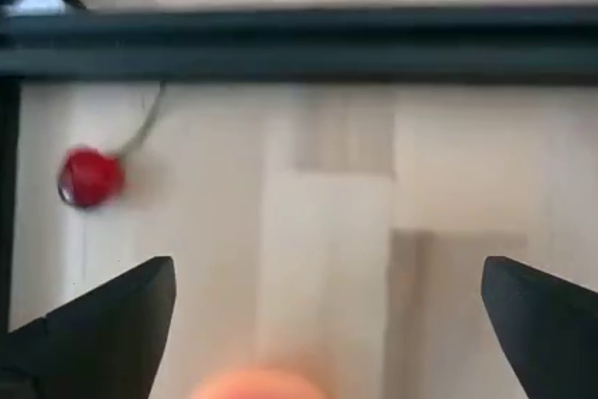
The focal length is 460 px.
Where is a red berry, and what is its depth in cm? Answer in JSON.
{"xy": [92, 176], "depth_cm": 15.2}
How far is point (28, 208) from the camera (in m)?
0.173
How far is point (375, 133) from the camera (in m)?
0.154
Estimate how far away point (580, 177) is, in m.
0.144
